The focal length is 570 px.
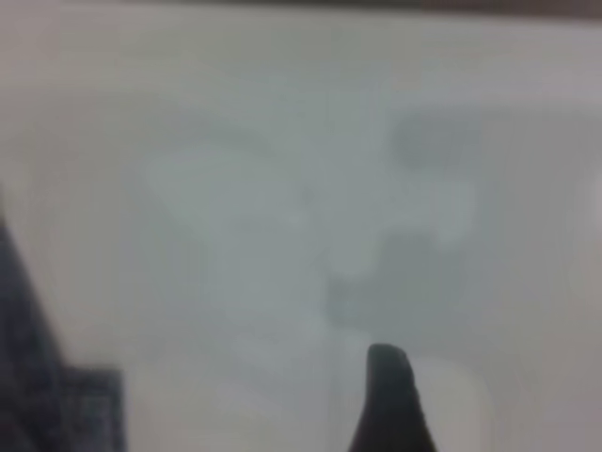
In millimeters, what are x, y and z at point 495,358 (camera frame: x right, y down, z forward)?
(98, 63, 284)

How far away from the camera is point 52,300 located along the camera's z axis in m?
0.29

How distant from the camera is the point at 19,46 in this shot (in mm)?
289

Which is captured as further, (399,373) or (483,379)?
(483,379)

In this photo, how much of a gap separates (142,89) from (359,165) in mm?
113

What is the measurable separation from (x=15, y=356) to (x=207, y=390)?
97mm

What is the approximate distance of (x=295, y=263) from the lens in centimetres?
28.4

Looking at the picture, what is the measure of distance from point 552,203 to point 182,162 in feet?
0.59

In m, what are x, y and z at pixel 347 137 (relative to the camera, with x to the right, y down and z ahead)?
(0.026, -0.045, 0.280)

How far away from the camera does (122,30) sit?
0.29 meters

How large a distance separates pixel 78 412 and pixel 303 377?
11.3cm

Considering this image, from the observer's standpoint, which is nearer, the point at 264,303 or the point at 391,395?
the point at 391,395

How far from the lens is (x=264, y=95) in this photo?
0.28 m

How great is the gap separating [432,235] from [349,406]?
9.4 centimetres

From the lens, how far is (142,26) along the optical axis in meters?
0.29

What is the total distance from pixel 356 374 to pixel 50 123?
0.645 ft

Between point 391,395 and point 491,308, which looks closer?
point 391,395

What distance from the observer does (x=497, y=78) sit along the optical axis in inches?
10.91

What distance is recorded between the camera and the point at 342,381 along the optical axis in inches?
11.27

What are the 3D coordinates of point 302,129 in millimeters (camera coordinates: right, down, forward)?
(3, -49, 281)

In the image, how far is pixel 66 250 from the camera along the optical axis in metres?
0.29
